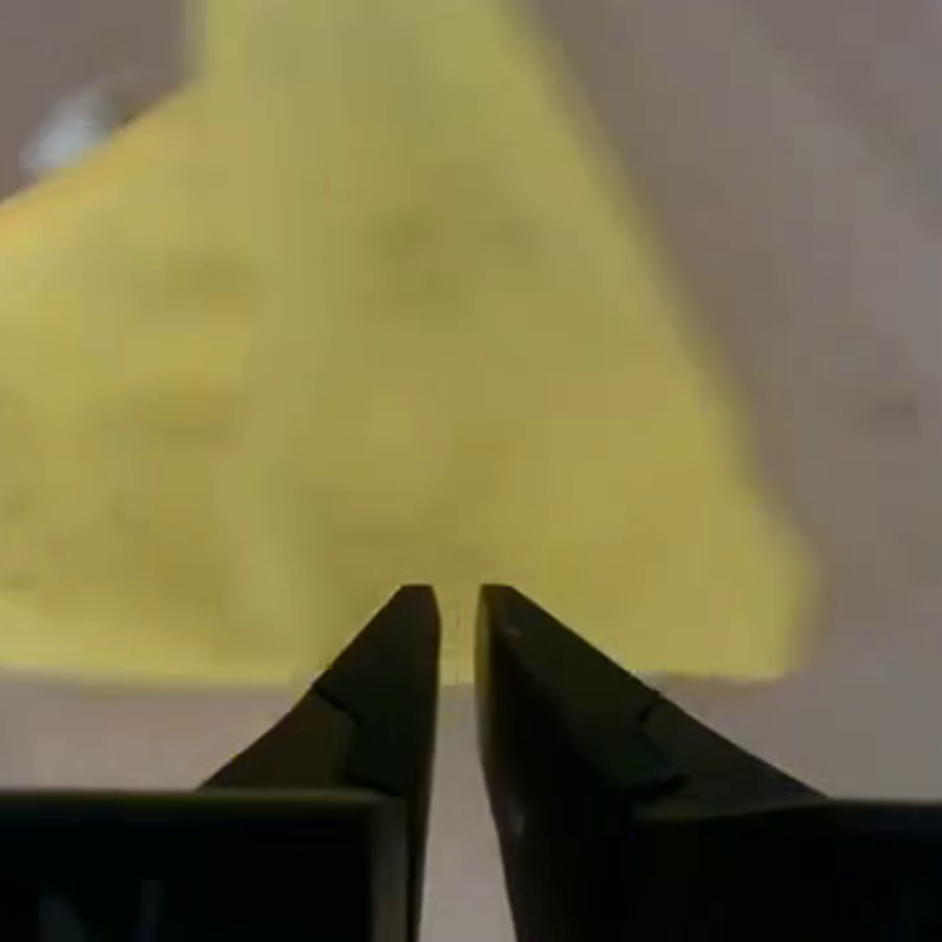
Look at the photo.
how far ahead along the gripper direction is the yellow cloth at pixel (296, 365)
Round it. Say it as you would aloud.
Three inches
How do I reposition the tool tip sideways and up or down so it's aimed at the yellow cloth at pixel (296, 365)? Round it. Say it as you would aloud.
One inch to the left, one inch up
